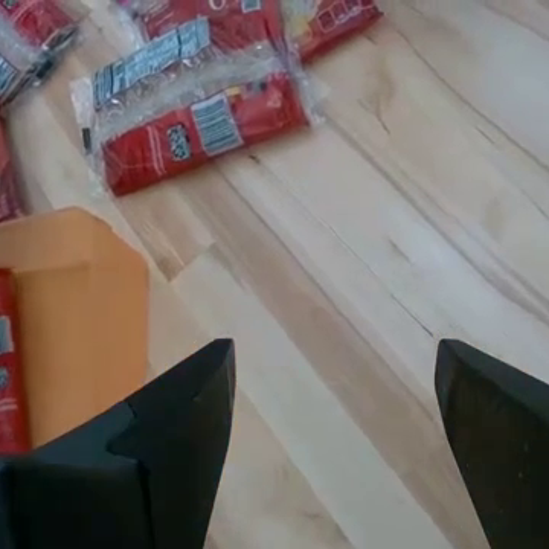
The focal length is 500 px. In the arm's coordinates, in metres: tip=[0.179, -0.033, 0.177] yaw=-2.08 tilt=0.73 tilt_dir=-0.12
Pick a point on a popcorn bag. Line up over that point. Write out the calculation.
Popcorn bag: at (189, 101)
Spot straight below the gripper: (419, 406)
Error right in the image: about -0.135 m
Error up in the image: about 0.205 m
Image right, in the arm's axes = (cos(yaw), sin(yaw)) = (cos(-2.08), sin(-2.08)) = (-0.487, -0.873)
Image up, in the arm's axes = (-sin(yaw), cos(yaw)) = (0.873, -0.487)
Move = error right * image right + error up * image up = -0.135 * (-0.487, -0.873) + 0.205 * (0.873, -0.487) = (0.245, 0.018) m
New position = tip + move = (0.179, -0.033) + (0.245, 0.018) = (0.424, -0.015) m
Length of the move = sqrt(0.245^2 + 0.018^2) = 0.246 m
Lined up before the move (within 0.02 m)? 0.246 >= 0.02, so no
